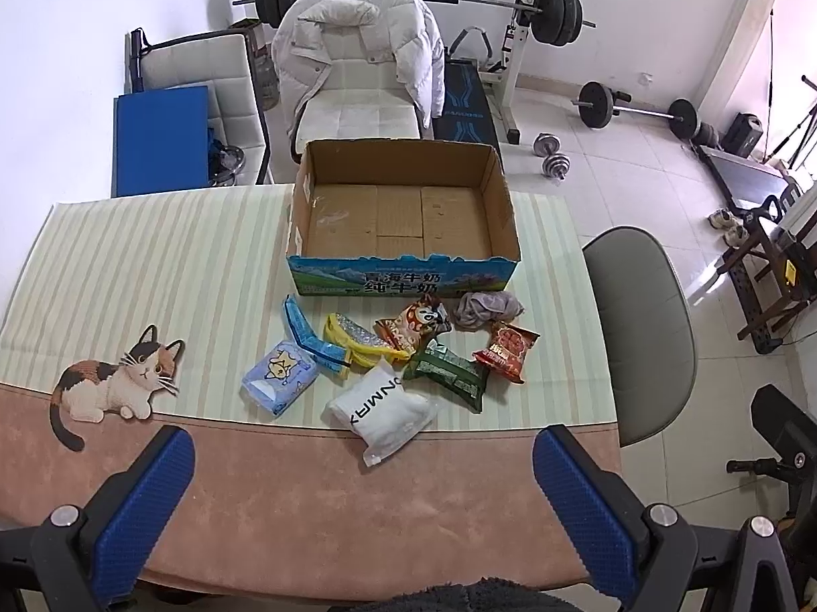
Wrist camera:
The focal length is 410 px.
**Question:** If a grayscale depth render shows close things white and distant things black, which would be whiter, the white jacket at pixel column 406, row 43 or the pale blue tissue pack at pixel column 279, row 374?
**Answer:** The pale blue tissue pack.

**Question:** If the red packet at pixel column 507, row 351 were shoved sideways into the white pouch at pixel column 383, row 414, which side of the red packet at pixel column 507, row 351 would take the hit, left or right, as the camera sees it?
**Answer:** Left.

**Question:** Would pushing the red packet at pixel column 507, row 351 toward the grey chair at pixel column 641, row 334 send it rightward in this image?
**Answer:** Yes.

**Question:** Turning the picture 90 degrees anticlockwise into portrait, which half would hold the grey chair at pixel column 641, row 334, the bottom or top?
**Answer:** Top.

**Question:** Which side of centre would the barbell rack at pixel column 533, row 6 appear on in a copy of this photo wrongly mirrored left-to-right twice, left or right?
**Answer:** Right.

